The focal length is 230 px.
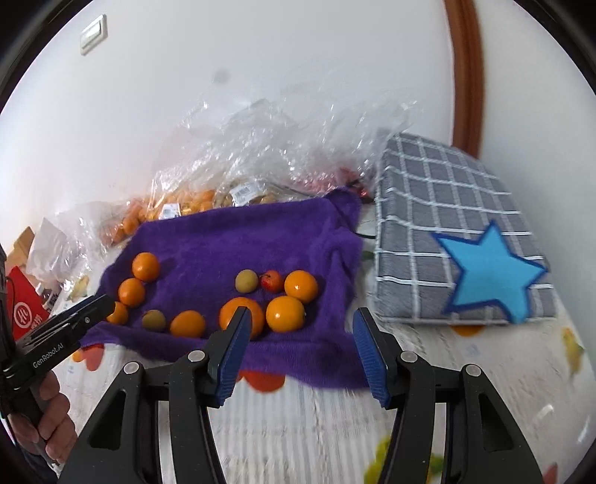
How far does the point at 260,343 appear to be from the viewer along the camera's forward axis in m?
0.165

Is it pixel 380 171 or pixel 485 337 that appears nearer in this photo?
pixel 485 337

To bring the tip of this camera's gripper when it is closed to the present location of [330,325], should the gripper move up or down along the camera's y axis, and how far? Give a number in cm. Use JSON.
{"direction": "down", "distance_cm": 2.0}

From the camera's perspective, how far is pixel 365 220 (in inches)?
12.37

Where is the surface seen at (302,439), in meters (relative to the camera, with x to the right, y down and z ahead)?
(0.001, 0.141, 0.132)

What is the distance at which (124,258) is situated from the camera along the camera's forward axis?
287mm

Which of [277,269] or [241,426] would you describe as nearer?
[241,426]

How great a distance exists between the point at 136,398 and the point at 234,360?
42 millimetres

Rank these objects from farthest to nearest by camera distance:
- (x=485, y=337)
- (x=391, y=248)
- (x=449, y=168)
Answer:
(x=449, y=168)
(x=391, y=248)
(x=485, y=337)

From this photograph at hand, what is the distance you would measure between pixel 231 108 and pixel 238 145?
0.094 metres

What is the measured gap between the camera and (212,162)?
1.244 feet

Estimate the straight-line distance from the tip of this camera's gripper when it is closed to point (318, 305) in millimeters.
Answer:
88

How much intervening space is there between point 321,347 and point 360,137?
25.3cm

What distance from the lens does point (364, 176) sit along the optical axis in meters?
0.294

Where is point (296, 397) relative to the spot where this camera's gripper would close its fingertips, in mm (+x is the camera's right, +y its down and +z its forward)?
(-5, 81, 31)

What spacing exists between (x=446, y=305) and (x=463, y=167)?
0.252m

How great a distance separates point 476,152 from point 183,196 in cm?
64.4

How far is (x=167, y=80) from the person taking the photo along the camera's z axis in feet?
0.989

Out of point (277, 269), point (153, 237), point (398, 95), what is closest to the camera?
point (277, 269)

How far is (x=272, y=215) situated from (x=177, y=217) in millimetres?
162

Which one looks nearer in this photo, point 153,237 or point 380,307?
point 380,307

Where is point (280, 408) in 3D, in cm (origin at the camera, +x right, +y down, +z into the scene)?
(-1.7, 12.5, 15.3)

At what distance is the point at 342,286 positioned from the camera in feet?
0.642

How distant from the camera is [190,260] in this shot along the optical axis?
297mm

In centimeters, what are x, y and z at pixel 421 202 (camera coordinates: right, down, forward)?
(15.7, -6.6, 26.8)

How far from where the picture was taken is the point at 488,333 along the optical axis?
15.9cm

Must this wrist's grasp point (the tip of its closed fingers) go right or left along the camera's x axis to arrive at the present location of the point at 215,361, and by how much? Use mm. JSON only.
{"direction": "left", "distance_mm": 32}
